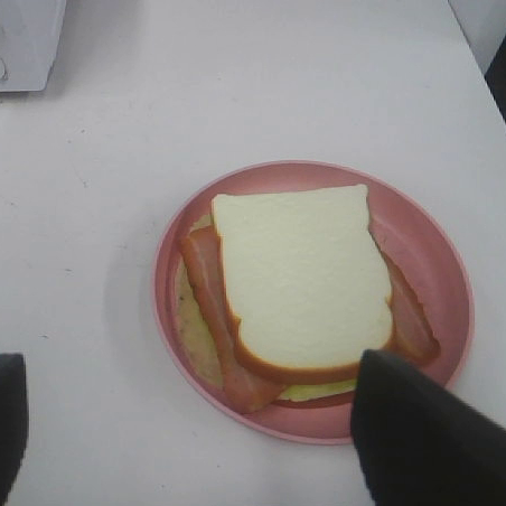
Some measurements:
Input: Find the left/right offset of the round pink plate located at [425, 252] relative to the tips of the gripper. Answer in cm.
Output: Right 17.1 centimetres.
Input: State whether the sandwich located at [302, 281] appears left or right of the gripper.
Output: Right.
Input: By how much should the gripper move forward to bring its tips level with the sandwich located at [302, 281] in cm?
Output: Approx. 21.2 centimetres.
